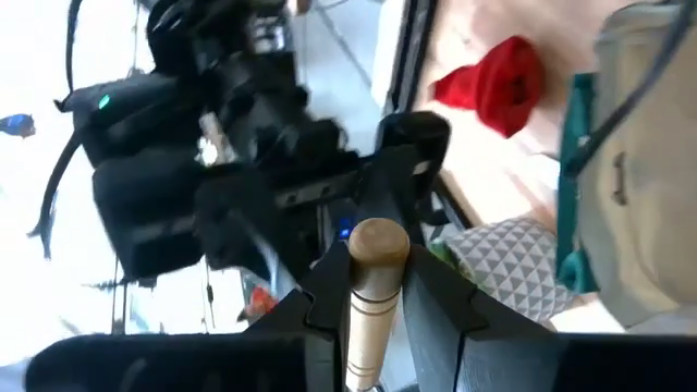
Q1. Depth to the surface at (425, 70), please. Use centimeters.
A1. About 62.7 cm from the camera.

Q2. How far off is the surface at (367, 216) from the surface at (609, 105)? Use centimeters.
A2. I get 14.1 cm.

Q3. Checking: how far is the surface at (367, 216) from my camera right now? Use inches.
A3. Roughly 8.2 in.

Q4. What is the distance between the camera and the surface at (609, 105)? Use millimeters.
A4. I'd estimate 182 mm.

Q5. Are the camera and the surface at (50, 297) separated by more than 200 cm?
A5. yes

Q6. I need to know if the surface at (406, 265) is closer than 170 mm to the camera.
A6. yes

